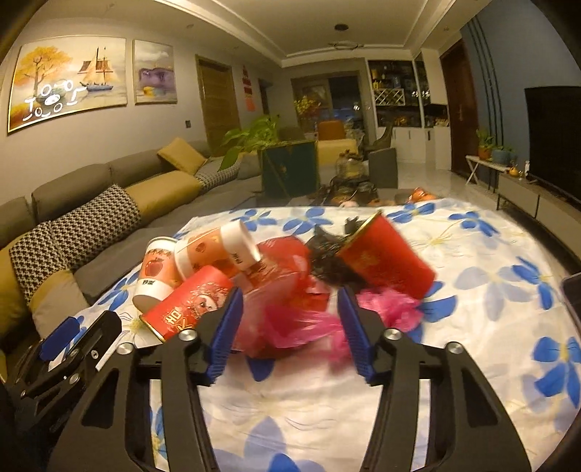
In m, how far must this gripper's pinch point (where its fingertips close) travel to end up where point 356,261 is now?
0.081

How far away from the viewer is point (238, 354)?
0.182 m

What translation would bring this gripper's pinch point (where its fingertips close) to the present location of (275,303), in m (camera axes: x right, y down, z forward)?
(-0.012, 0.012, 0.033)

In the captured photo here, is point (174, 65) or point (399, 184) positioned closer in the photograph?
point (174, 65)

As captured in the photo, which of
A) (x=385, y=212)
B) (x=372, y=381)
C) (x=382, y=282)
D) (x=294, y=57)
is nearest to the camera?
(x=372, y=381)

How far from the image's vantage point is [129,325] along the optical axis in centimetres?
20.7

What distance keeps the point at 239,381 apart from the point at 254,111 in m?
4.331

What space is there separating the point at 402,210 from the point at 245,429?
1.405ft

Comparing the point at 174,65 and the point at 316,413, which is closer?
the point at 316,413

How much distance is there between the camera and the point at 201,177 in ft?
5.758

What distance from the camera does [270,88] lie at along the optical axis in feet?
14.010

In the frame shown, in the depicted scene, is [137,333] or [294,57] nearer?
[137,333]

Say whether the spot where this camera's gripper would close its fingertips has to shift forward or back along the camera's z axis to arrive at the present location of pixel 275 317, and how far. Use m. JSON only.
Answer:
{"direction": "forward", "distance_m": 0.034}

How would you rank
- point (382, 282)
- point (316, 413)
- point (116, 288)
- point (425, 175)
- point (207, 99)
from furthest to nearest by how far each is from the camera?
point (425, 175)
point (207, 99)
point (116, 288)
point (382, 282)
point (316, 413)

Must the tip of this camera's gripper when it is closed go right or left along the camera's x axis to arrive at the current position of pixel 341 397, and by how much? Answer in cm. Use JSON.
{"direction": "right", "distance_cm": 3.7}

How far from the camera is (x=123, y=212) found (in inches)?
40.96

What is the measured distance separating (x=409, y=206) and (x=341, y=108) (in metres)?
4.726

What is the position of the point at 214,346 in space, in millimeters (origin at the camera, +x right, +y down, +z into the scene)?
(-28, 40, 73)

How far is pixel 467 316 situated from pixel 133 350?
0.797ft

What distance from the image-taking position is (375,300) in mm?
160

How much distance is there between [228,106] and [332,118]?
2.391 metres

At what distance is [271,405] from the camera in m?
0.135

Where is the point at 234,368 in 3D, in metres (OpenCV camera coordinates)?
(-0.048, 0.114, 0.169)

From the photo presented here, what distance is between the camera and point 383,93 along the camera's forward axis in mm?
3672

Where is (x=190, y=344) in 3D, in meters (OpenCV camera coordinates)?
(-0.036, 0.038, 0.069)

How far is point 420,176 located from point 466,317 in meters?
3.521

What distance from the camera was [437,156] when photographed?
3368mm
